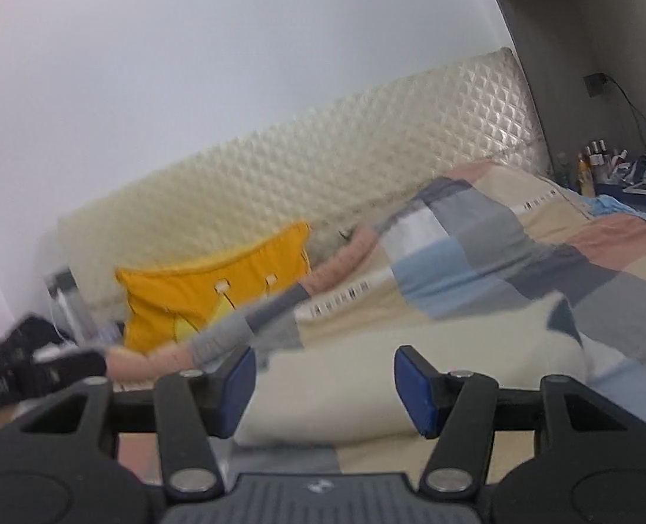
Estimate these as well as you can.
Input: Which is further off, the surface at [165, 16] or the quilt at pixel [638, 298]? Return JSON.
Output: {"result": "surface at [165, 16]"}
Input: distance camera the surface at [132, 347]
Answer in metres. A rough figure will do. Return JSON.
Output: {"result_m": 1.3}
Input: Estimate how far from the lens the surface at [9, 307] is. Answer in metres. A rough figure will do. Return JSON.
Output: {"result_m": 1.6}
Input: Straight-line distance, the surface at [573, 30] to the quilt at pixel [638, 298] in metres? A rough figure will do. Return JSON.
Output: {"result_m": 1.4}
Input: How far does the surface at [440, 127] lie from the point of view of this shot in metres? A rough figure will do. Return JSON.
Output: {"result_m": 1.4}
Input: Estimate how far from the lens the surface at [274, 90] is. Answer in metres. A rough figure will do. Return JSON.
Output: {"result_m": 1.5}
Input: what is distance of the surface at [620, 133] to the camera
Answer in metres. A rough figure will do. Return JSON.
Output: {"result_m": 1.4}
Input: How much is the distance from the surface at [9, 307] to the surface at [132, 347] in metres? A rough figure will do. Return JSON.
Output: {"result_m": 0.9}
